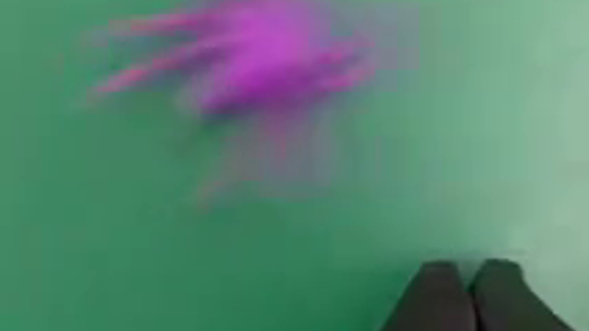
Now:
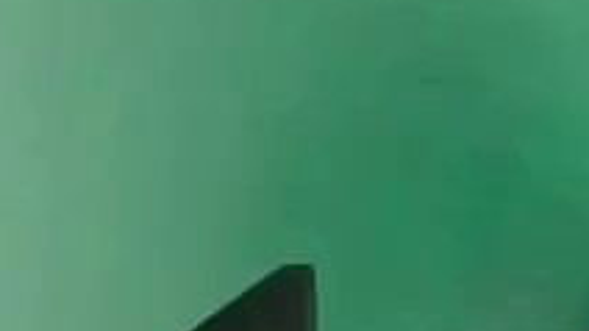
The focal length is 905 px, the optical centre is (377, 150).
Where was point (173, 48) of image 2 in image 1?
out of view
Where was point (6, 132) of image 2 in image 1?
out of view
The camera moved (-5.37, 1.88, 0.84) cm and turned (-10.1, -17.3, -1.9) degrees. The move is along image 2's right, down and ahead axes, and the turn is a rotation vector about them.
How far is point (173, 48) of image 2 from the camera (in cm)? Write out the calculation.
Match in image 1: out of view, so can't triangulate
Depth by eye: about 12.3 cm
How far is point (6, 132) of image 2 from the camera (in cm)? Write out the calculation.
Match in image 1: out of view, so can't triangulate
Depth by eye: about 12.8 cm
